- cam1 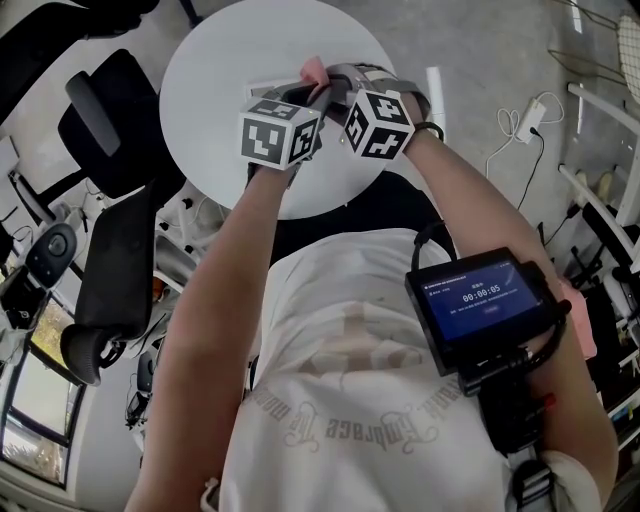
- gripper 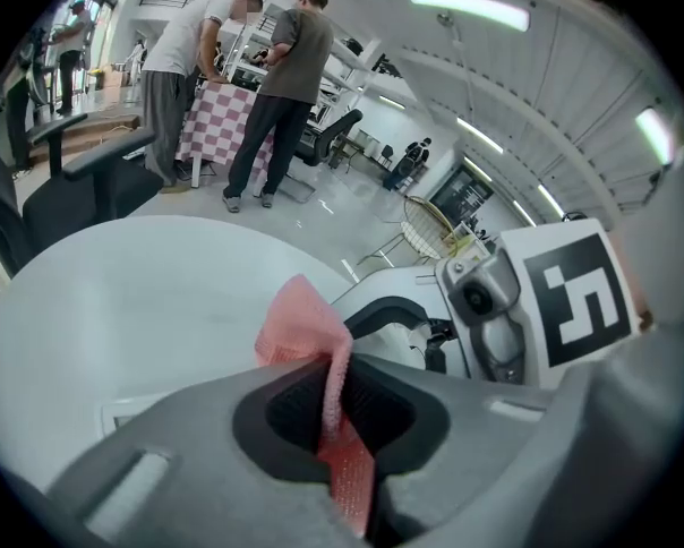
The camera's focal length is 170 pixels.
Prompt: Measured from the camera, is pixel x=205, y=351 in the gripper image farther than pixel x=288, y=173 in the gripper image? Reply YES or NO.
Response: NO

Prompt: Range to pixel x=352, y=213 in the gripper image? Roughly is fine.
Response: 2.15 m

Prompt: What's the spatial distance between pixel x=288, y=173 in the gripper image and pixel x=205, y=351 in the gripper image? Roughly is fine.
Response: 2.31 m

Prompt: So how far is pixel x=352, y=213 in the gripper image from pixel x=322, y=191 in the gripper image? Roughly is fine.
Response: 0.49 m

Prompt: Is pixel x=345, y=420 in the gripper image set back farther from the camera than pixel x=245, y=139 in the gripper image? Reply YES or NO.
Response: NO

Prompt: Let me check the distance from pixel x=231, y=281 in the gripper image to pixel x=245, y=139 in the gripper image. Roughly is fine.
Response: 1.12 m

